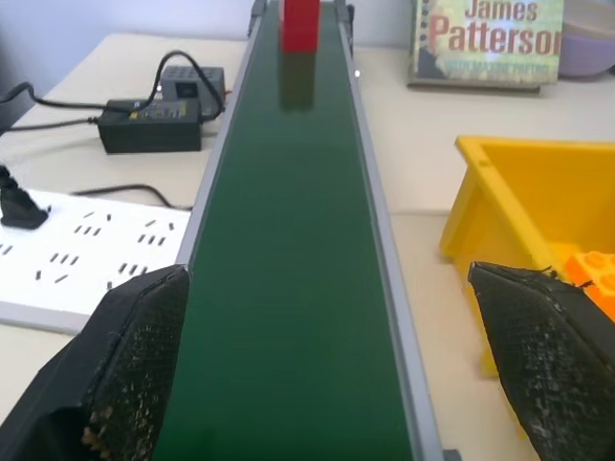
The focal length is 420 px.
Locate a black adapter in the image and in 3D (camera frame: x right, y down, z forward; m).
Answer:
(152, 126), at (-0.135, -0.091, 0.358)

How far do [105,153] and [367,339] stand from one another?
0.321m

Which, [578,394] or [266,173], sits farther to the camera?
[266,173]

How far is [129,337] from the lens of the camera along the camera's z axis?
66 mm

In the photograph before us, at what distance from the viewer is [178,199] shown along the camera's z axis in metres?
0.325

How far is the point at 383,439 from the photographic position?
0.397 feet

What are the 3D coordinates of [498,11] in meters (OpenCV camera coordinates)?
(0.220, -0.254, 0.482)

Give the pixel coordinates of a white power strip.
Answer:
(62, 263)

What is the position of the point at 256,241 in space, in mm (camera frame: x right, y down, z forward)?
(-23, 5, 184)

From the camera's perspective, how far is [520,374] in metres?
0.081

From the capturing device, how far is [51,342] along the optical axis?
21.5cm

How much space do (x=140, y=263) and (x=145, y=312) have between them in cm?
17.1

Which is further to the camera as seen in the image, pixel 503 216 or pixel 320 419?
pixel 503 216

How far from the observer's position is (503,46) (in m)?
0.485

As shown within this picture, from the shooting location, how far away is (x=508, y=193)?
0.678 ft

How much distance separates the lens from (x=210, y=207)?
0.662 feet

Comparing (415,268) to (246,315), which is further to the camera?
(415,268)

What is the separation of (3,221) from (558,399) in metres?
0.289

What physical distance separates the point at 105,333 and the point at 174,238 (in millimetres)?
190
